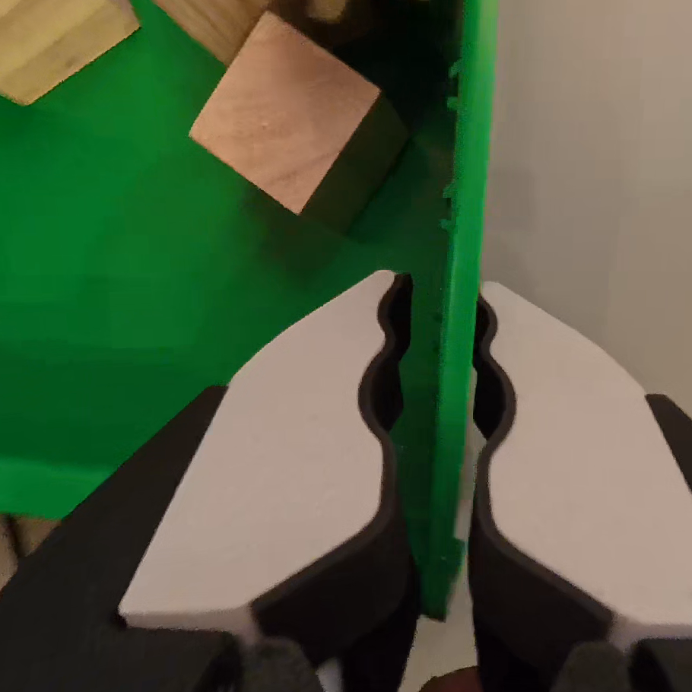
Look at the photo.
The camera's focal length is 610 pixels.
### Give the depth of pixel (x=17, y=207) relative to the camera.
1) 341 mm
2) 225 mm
2) 225 mm

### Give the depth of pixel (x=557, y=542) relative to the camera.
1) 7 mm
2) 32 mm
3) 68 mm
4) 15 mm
3) 68 mm

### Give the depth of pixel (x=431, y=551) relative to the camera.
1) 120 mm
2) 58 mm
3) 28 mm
1) 120 mm

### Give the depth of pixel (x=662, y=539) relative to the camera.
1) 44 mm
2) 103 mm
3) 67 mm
3) 67 mm

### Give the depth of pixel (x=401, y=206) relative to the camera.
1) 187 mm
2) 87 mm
1) 187 mm

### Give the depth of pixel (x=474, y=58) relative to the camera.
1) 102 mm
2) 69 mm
1) 102 mm

